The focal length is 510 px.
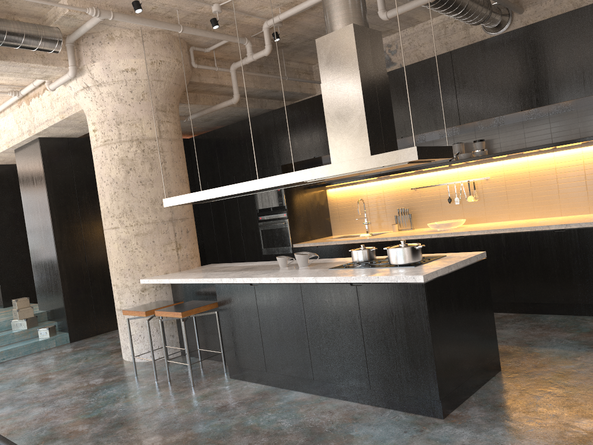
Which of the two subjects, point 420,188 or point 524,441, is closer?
point 524,441

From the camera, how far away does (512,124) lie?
21.2ft

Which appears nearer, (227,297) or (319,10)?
(227,297)

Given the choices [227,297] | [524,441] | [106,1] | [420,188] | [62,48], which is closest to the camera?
[524,441]

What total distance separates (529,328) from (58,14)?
5572 millimetres

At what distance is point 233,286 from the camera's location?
460 cm

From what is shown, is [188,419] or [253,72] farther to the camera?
[253,72]

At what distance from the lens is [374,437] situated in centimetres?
322

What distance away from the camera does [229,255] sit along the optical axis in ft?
29.2

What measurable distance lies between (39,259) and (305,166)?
4.38 metres

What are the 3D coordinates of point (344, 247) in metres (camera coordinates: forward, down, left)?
(7.19, 0.35, -0.67)

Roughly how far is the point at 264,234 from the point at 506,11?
459 centimetres

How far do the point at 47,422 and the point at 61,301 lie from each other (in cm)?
351

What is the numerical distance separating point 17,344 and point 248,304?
4.48 m

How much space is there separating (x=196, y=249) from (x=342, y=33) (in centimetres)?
338

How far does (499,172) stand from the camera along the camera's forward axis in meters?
6.63

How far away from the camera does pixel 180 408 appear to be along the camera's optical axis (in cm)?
419

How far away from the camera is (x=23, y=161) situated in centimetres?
789

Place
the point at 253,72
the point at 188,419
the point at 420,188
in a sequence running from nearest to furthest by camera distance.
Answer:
the point at 188,419 → the point at 253,72 → the point at 420,188

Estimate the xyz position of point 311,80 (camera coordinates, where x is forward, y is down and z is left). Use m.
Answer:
(7.83, -2.17, -0.23)

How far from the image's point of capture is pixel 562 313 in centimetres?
537

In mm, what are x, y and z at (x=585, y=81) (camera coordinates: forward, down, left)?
(4970, -1365, -2794)

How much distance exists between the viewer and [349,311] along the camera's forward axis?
3736 millimetres
